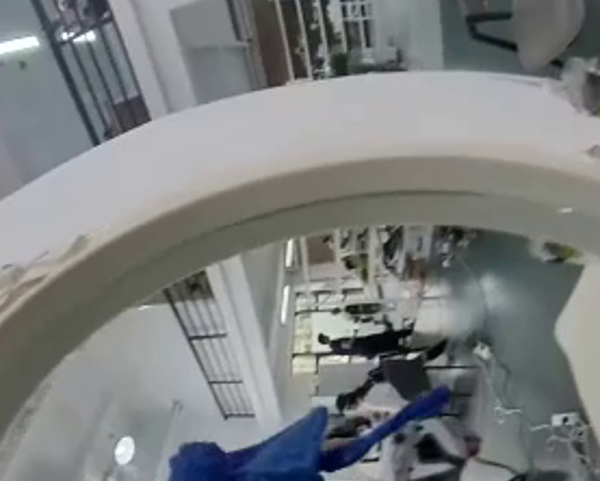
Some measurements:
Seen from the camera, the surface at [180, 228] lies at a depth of 27 cm.
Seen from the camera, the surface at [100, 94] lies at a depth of 322 cm.
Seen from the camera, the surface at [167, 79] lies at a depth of 294 cm.
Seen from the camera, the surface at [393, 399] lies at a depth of 277 cm.
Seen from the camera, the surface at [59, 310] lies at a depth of 20 cm.
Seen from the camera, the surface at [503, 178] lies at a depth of 28 cm.
